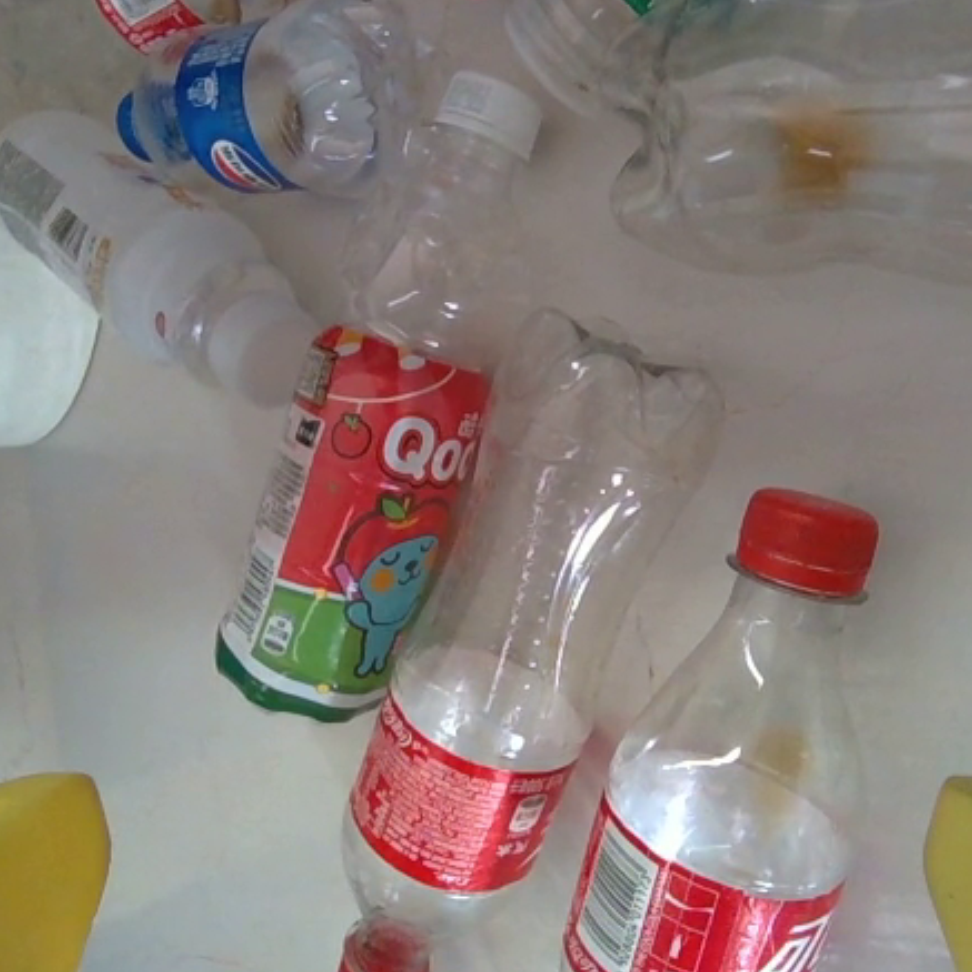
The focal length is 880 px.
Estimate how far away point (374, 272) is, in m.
0.26
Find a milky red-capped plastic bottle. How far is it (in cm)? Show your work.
Position in the image: (719, 841)
Endpoints: (618, 749), (855, 813)
Apparent size = sqrt((855 - 618)**2 + (813 - 749)**2) = 245 px
True size ~ 5.7 cm
Depth = focal length * true size / apparent size = 880 * 5.7 / 245 = 20.5 cm
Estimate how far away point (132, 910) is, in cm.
47.9
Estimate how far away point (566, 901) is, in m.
0.29
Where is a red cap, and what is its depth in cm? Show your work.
Position in the image: (804, 541)
Endpoints: (742, 527), (873, 560)
Apparent size = sqrt((873 - 742)**2 + (560 - 527)**2) = 135 px
True size ~ 2.9 cm
Depth = focal length * true size / apparent size = 880 * 2.9 / 135 = 18.9 cm
